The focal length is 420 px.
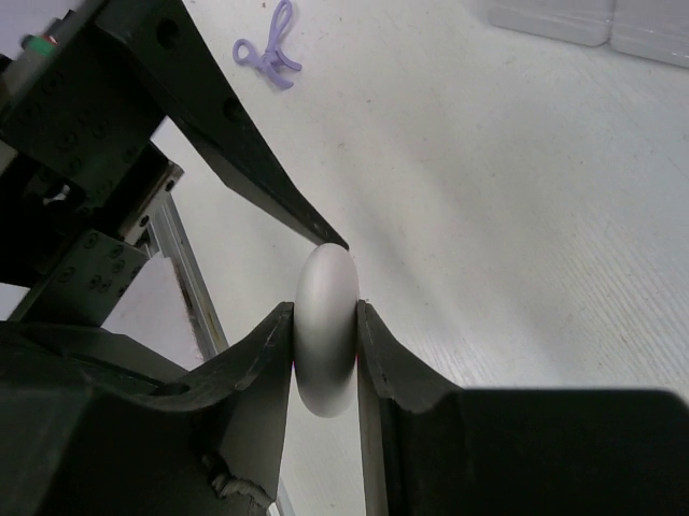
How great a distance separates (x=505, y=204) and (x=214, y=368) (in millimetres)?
275

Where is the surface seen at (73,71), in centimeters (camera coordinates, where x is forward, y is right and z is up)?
(11.8, -7.7, 5.5)

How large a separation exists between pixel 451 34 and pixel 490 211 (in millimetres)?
154

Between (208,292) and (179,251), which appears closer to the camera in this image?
(208,292)

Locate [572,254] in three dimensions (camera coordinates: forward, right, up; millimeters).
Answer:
(286, 155, 7)

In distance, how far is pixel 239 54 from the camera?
0.459 m

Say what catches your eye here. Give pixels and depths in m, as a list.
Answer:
- white disc (325, 277): 0.128 m

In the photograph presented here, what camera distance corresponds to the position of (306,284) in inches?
5.10

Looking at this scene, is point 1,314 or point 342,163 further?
point 1,314

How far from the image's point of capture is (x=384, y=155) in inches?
14.23

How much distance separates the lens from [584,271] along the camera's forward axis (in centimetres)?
28.2

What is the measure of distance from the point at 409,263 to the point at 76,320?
0.236m

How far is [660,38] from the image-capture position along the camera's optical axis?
0.251 m

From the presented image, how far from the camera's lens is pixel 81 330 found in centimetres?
16.0

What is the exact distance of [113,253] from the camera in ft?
0.565

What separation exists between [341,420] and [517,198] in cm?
22.7

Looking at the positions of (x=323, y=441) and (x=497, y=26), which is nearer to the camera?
(x=497, y=26)

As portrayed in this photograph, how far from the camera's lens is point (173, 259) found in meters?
0.478
